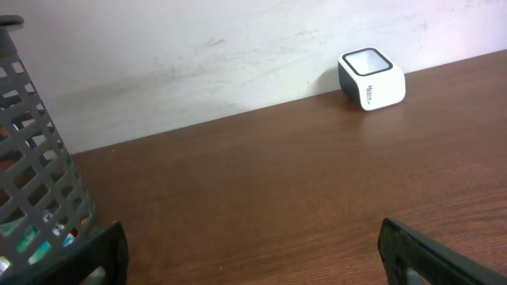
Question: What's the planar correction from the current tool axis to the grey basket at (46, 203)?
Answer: Shift 21.8 centimeters left and 10.1 centimeters down.

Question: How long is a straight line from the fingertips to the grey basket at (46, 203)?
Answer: Estimated at 27.8 centimeters.

